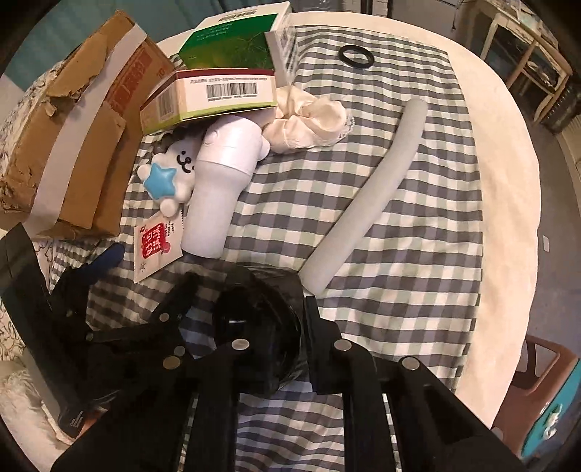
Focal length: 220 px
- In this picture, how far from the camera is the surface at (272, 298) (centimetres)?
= 10.2
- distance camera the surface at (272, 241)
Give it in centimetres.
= 15.2
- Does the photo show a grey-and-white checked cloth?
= yes
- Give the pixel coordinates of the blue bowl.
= blue bowl not found
